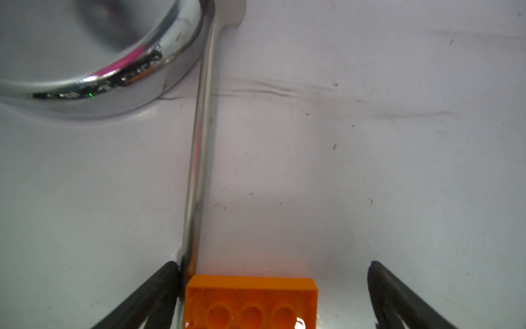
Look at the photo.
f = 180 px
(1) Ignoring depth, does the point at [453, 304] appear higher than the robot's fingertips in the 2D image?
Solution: no
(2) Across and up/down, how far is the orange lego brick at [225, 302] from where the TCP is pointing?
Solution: 2.2 cm left and 0.3 cm down
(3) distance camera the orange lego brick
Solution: 8.5 cm
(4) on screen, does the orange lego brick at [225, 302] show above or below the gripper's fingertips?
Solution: below
